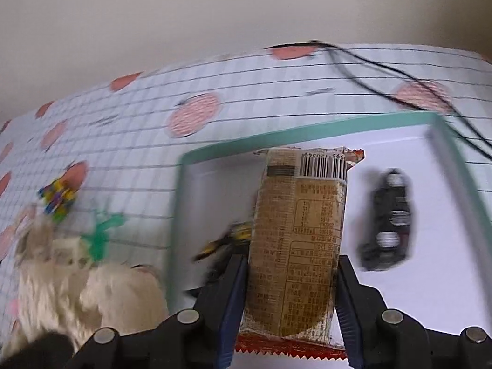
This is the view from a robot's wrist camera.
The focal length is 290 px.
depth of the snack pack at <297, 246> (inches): 4
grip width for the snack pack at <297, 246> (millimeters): 36
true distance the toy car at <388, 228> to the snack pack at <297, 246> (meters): 0.09
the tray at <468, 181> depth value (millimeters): 186
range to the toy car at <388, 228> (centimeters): 17
